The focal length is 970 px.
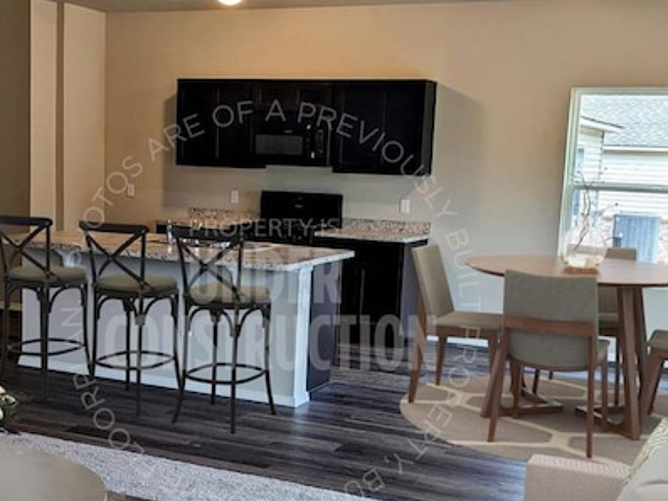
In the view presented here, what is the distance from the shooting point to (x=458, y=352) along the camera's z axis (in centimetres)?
766

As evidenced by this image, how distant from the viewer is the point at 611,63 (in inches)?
290

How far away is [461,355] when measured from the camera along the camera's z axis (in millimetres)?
7517

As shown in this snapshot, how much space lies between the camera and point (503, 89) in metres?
7.67

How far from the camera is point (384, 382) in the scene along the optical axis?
20.9 feet

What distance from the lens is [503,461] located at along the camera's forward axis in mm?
4776

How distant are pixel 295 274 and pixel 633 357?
6.24 feet

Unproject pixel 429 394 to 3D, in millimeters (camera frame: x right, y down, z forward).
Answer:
(600, 903, 6106)

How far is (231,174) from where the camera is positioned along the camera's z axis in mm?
8563

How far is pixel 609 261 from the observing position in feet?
20.1

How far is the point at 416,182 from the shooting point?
7.98m

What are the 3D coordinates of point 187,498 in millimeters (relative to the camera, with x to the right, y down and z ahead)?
(-614, 1043, 4007)

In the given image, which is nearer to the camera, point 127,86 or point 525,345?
point 525,345

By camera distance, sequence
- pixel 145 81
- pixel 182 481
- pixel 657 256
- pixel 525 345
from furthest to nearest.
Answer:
pixel 145 81 → pixel 657 256 → pixel 525 345 → pixel 182 481

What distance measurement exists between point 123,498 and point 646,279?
2.93 metres

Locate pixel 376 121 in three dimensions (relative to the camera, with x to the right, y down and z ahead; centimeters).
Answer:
(33, -101, 777)

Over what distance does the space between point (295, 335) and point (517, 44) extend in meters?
3.27

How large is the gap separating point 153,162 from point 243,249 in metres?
3.60

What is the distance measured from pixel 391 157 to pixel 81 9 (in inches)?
122

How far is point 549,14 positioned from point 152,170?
3.68 metres

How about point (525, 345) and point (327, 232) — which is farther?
point (327, 232)

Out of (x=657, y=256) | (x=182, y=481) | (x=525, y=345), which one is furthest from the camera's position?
(x=657, y=256)
